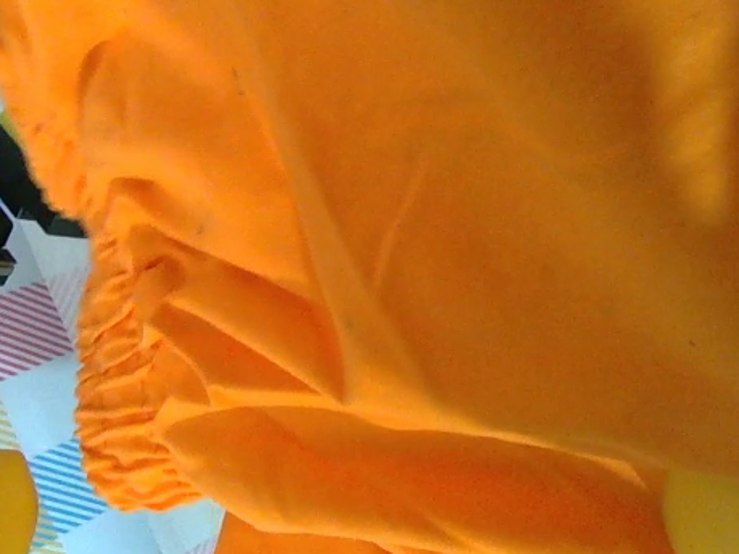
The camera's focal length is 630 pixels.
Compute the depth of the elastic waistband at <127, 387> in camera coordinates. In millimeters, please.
160 mm.
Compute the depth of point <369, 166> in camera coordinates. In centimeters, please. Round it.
11 cm.
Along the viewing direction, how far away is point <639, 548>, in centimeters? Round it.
10 cm.
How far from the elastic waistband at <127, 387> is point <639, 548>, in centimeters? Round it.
12 cm.
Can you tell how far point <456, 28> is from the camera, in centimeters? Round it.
9 cm.
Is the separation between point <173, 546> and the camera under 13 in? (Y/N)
N.
